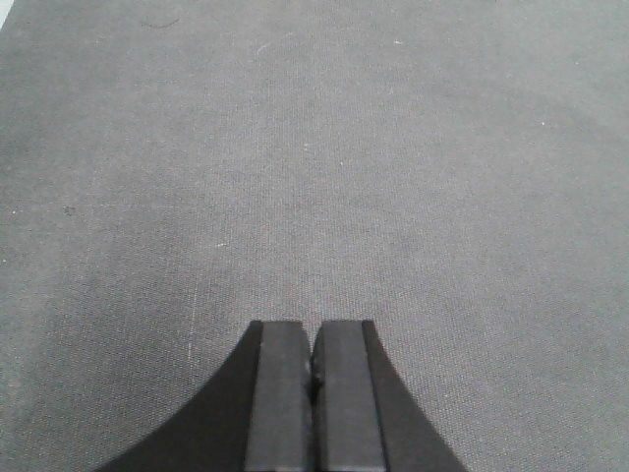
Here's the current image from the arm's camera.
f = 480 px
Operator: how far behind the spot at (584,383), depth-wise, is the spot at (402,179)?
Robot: Roughly 9 centimeters.
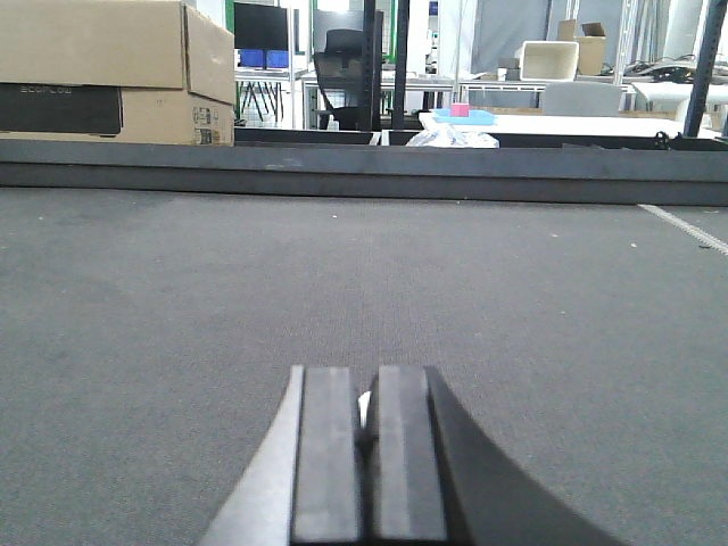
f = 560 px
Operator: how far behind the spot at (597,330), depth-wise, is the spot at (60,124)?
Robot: Roughly 44 centimeters.
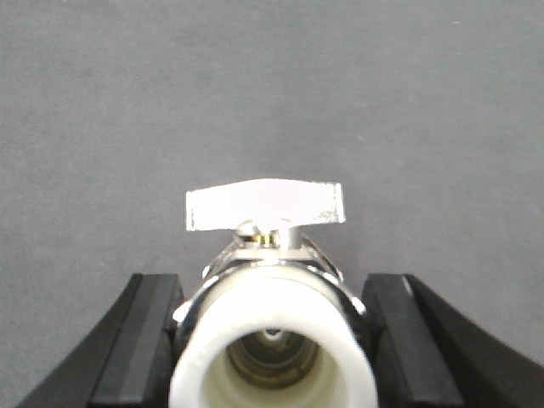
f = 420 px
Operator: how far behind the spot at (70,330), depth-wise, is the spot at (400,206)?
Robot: Roughly 6 centimeters.
